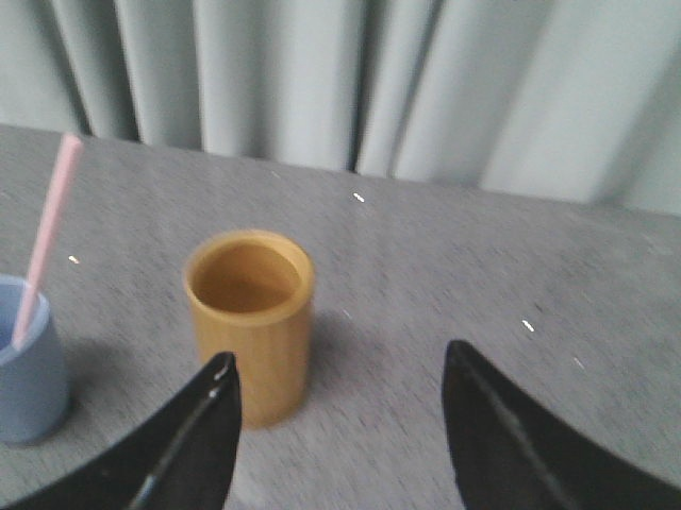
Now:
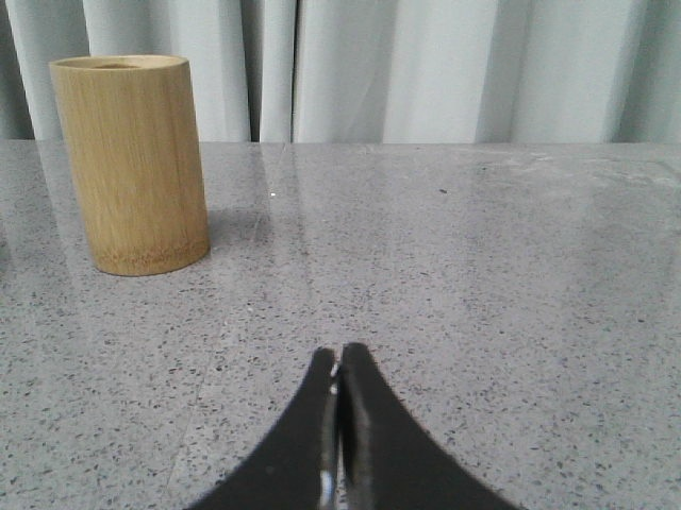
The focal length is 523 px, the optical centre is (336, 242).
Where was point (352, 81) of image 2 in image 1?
[465, 122]
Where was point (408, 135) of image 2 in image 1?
[514, 177]
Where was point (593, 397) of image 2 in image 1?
out of view
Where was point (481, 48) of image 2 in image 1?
[619, 116]
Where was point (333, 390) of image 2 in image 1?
on the gripper
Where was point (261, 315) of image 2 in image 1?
out of view
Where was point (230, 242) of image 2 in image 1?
[324, 379]
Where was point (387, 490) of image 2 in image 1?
on the gripper
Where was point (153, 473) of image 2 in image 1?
out of view
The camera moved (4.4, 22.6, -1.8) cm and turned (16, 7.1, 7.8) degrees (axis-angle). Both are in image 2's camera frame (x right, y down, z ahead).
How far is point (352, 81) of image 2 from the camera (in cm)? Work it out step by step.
Same point in image 1: (465, 122)
Lens distortion: small
Without the rotation = (465, 122) rotated by (-16, -7.1, -7.8) degrees = (388, 260)
Disparity in y = 260 - 81 = 179 px
Pixels from centre = 260 - 242 = 18 px
Depth = (focal length · move down - pixels from centre · move ahead) / disparity = (523 · 22.6 - 18 · (-1.8)) / 179 = (11819.8 - (-32.4)) / 179 = 11852.2 / 179 = 66.2 cm
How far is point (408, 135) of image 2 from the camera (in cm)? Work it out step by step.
Same point in image 1: (514, 177)
Lens distortion: small
Without the rotation = (514, 177) rotated by (-16, -7.1, -7.8) degrees = (444, 305)
Disparity in y = 305 - 135 = 170 px
Pixels from centre = 305 - 242 = 63 px
Depth = (focal length · move down - pixels from centre · move ahead) / disparity = (523 · 22.6 - 63 · (-1.8)) / 170 = (11819.8 - (-113.4)) / 170 = 11933.2 / 170 = 70.2 cm
